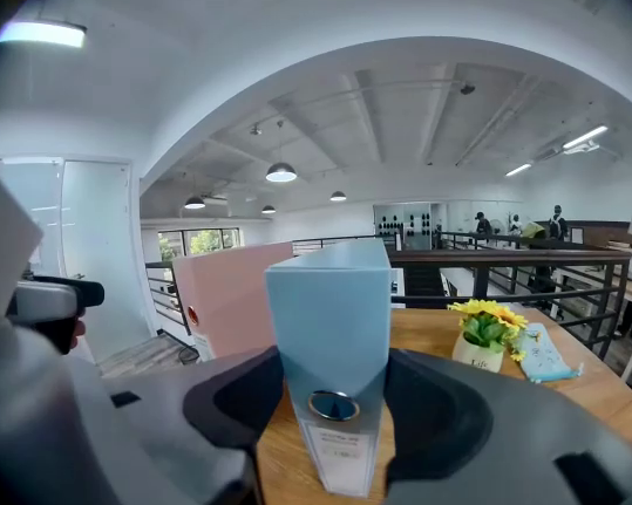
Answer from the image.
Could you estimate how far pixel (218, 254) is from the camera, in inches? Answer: The depth is 9.3 inches.
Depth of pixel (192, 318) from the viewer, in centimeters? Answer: Maybe 21.9 centimeters.
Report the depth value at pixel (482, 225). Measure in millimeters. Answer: 3322 millimeters, roughly.
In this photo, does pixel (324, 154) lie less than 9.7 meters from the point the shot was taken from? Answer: yes
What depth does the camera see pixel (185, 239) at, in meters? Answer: About 5.421 meters from the camera.
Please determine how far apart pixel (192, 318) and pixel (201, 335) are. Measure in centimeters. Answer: The distance is about 2.7 centimeters.
